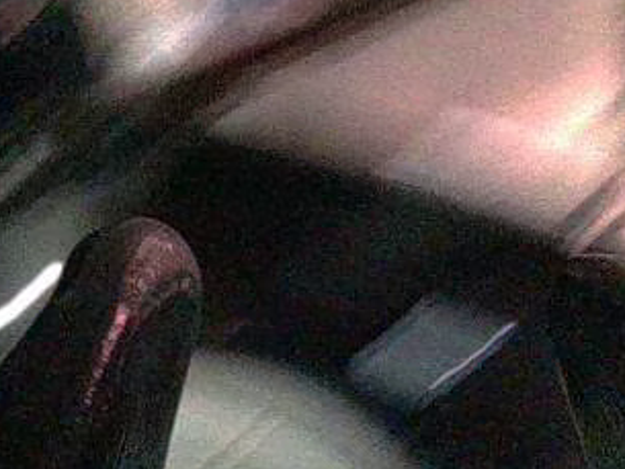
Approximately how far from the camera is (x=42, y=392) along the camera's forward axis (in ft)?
0.23

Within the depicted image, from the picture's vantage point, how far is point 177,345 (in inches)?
3.72

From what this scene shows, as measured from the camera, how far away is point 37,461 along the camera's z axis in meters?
0.07

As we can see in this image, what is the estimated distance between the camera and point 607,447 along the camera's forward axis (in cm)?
9.0

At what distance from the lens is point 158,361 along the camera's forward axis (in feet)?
0.28

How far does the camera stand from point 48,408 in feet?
0.22

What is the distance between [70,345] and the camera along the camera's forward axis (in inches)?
2.93

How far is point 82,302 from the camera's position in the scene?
0.263 feet

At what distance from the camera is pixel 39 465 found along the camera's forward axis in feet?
0.21
